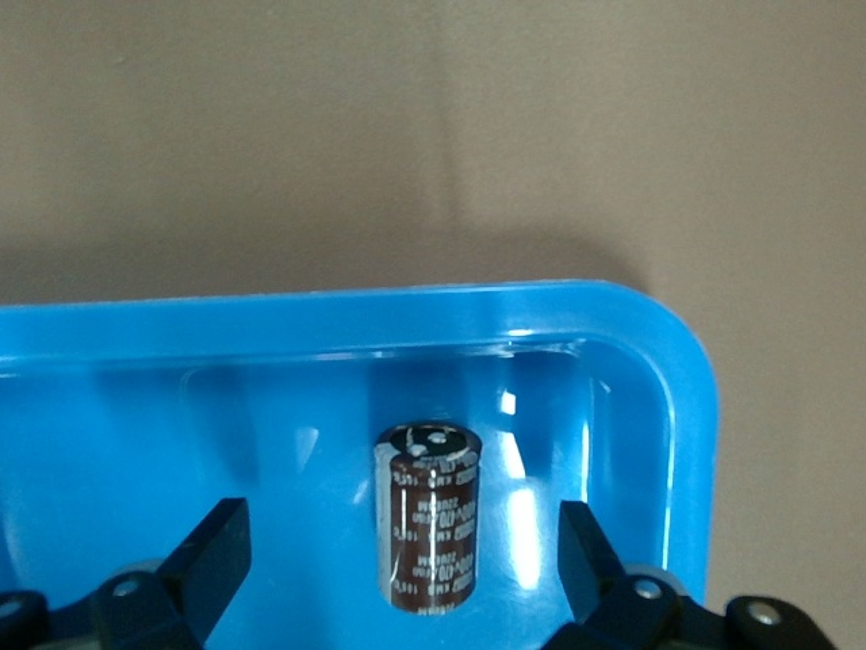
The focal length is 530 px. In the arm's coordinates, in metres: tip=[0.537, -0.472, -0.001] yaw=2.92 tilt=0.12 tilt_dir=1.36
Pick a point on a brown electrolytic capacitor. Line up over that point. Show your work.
Brown electrolytic capacitor: at (433, 515)
Going straight down, the gripper lands at: (404, 529)
Error right in the image ≈ 0.010 m
Error up in the image ≈ 0.019 m
Image right, in the arm's axes = (cos(yaw), sin(yaw)) = (cos(2.92), sin(2.92)) = (-0.976, 0.220)
Image up, in the arm's axes = (-sin(yaw), cos(yaw)) = (-0.220, -0.976)
Move = error right * image right + error up * image up = 0.010 * (-0.976, 0.220) + 0.019 * (-0.220, -0.976) = (-0.014, -0.016) m
Goal = tip + move = (0.537, -0.472) + (-0.014, -0.016) = (0.523, -0.488) m
Distance to move = sqrt((-0.014)^2 + (-0.016)^2) = 0.021 m
Lined up to begin with (within 0.02 m)? 0.021 >= 0.02, so no
